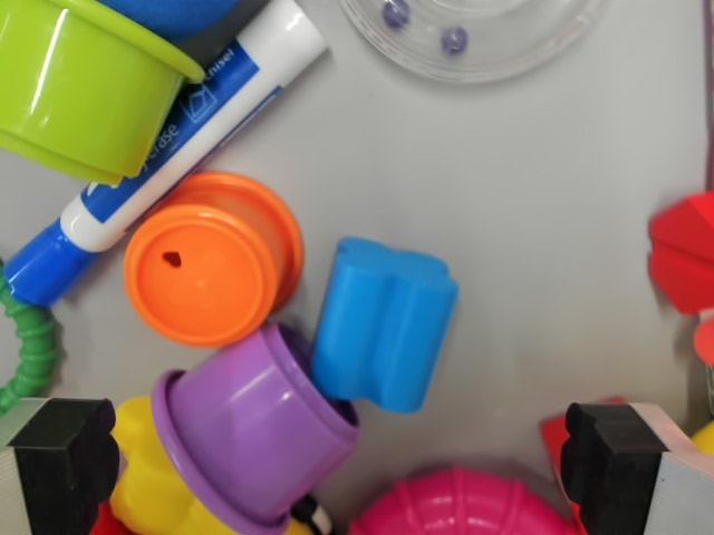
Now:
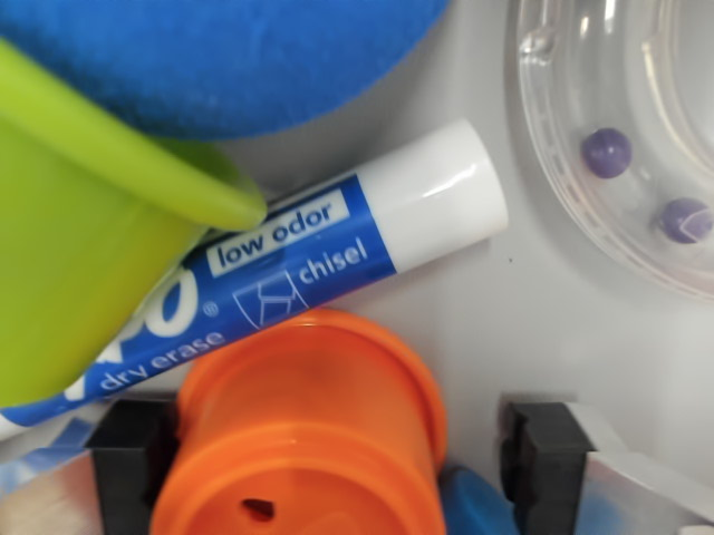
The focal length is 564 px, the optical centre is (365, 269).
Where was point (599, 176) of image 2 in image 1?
[395, 27]
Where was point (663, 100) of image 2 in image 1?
out of view
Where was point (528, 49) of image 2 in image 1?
out of view
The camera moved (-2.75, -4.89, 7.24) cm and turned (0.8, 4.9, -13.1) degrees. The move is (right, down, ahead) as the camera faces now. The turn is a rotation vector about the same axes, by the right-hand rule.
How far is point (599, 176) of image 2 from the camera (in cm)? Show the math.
Same point in image 1: (395, 27)
Lens distortion: small
With the camera's turn undone = (395, 27) rotated by (-0.8, -4.9, 13.1) degrees = (400, 45)
Shift in x = 400 - 599 = -199 px
Pixels from centre = 400 - 365 = 35 px
Depth = (focal length * move right - pixels from centre * move ahead) / shift = (564 * (-2.75) - 35 * 7.24) / (-199) = (-1551 - 253.4) / (-199) = -1804.4 / (-199) = 9.1 cm
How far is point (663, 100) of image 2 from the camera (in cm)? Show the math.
Same point in image 1: out of view, so can't triangulate
Depth by eye ≈ 9.0 cm
